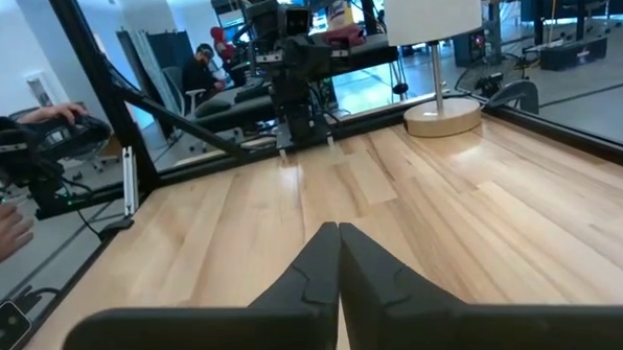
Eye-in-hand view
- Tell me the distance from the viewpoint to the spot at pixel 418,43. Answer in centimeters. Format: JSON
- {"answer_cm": 57.1}
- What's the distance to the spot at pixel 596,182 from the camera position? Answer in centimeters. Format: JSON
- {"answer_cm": 39.0}
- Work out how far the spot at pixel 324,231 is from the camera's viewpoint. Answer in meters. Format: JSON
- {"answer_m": 0.096}
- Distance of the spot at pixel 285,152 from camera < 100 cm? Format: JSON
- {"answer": true}
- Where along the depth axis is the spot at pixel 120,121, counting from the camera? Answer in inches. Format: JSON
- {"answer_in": 27.1}
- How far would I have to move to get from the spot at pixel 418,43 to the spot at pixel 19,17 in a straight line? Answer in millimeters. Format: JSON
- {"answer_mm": 4876}
